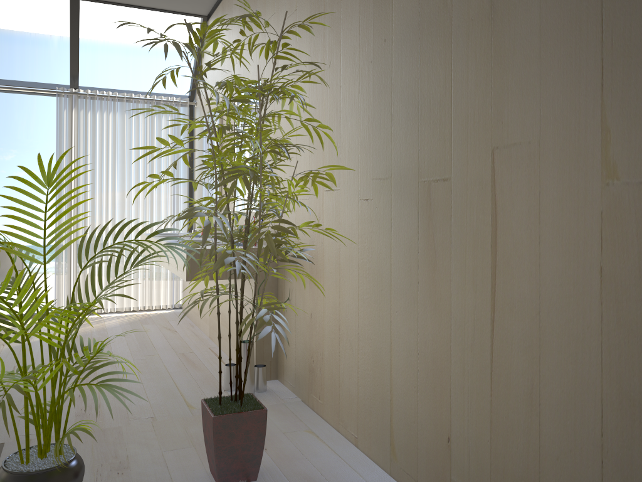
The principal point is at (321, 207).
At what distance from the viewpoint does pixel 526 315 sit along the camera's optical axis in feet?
4.78

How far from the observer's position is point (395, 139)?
2068 millimetres

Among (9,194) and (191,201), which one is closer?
(191,201)

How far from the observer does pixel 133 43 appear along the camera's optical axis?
49.3ft

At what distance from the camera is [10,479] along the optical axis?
64.5 inches

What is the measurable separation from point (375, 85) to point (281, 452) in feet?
5.03

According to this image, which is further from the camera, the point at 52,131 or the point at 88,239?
the point at 52,131

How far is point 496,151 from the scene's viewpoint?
157cm

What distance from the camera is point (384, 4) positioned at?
2152mm

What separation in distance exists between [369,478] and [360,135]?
4.37 ft

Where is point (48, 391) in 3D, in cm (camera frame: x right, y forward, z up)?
(-148, 301, -100)

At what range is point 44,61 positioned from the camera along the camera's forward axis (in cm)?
1433

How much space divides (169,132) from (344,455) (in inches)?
157

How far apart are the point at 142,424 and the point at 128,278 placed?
291cm

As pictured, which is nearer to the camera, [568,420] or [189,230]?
[568,420]

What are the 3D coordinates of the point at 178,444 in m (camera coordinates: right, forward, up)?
(-0.60, 2.34, -1.00)

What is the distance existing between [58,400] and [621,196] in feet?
5.51

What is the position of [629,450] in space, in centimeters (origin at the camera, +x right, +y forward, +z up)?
(66, 119, -52)

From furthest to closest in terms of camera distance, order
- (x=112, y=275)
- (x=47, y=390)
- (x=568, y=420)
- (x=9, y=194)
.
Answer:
(x=9, y=194) > (x=112, y=275) > (x=47, y=390) > (x=568, y=420)

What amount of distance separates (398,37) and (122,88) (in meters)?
14.3

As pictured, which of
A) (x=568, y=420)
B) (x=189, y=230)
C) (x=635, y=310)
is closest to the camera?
(x=635, y=310)

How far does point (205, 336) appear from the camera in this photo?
14.3 feet

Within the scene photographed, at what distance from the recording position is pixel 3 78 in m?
13.9
